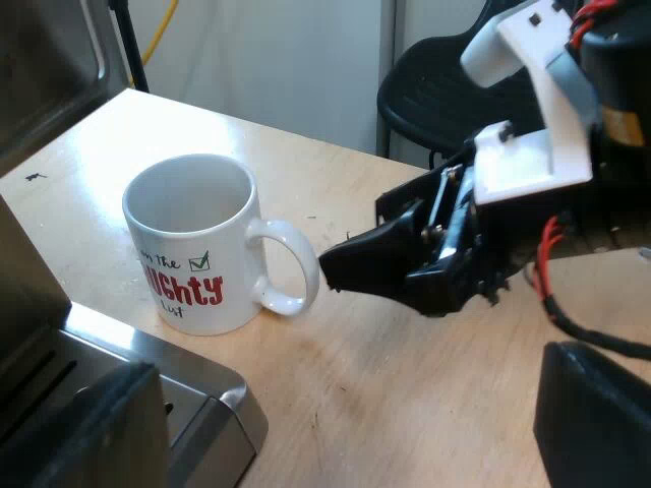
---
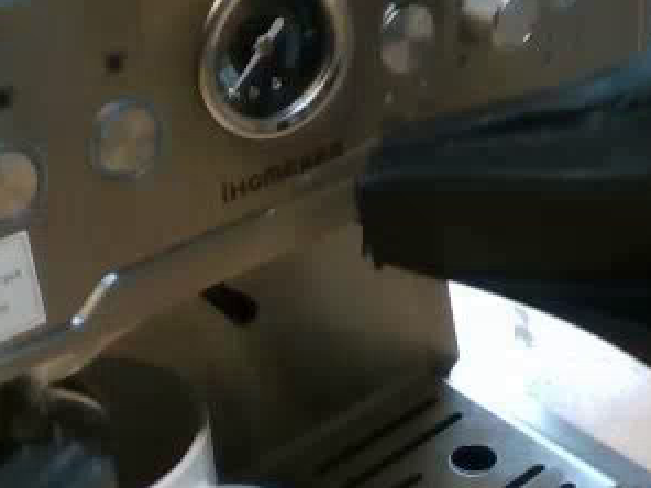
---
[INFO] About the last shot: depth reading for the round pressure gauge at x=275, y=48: 333 mm
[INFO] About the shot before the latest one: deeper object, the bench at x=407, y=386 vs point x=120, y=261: point x=120, y=261
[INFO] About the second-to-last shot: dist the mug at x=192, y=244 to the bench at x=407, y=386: 158 mm
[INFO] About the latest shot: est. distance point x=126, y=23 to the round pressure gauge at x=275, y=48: 47 mm
